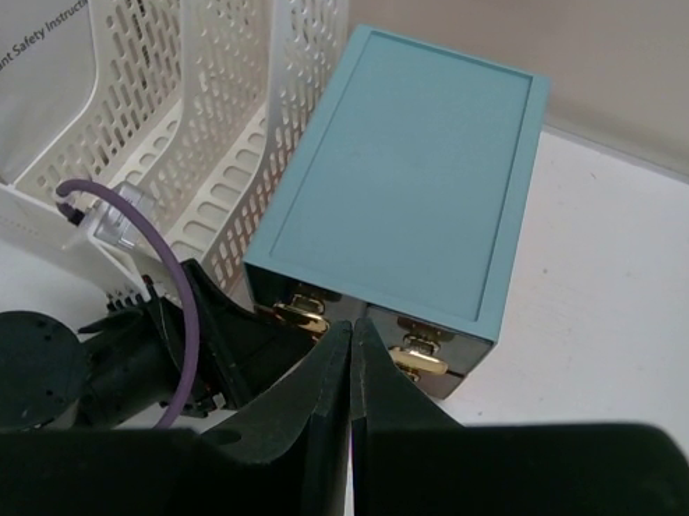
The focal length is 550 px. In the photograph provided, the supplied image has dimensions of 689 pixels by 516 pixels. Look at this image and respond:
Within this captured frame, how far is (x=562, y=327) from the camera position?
48.4 centimetres

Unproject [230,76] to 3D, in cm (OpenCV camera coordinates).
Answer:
(-10.4, -16.7, 51.1)

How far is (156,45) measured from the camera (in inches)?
20.65

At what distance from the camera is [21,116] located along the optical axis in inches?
15.99

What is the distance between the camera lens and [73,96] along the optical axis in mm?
448

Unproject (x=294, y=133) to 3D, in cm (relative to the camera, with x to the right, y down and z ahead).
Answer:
(-4.3, -10.9, 48.4)

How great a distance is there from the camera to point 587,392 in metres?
0.457

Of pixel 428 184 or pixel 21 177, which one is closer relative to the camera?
pixel 428 184

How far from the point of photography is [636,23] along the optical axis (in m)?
0.475

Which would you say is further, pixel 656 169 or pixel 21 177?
pixel 656 169

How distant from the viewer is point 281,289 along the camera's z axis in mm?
356

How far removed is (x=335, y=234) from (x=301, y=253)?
0.025 metres

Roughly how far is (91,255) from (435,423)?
317mm

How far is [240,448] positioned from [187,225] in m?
0.472

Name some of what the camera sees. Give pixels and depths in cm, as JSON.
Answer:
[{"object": "printed sheet", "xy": [9, 25], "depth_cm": 37.0}]

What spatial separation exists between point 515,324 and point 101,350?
0.333 meters

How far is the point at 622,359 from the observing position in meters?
0.472

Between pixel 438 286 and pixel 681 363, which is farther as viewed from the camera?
pixel 681 363
